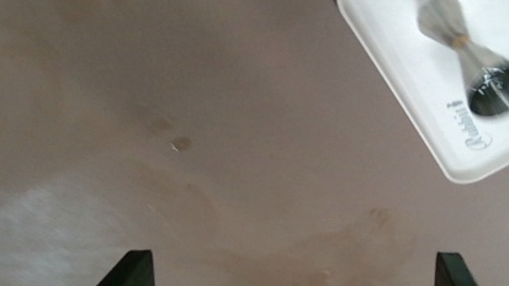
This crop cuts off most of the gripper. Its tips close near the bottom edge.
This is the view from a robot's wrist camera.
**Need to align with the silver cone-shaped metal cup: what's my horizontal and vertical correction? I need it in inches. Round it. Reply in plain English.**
In the plane at right angles to the fingers, the tool must move to align with the silver cone-shaped metal cup by 5 in to the right and 2 in up.

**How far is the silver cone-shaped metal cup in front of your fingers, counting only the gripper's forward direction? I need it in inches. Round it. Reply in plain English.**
Looking down the gripper's axis, the fingertips are behind the silver cone-shaped metal cup by 6 in.

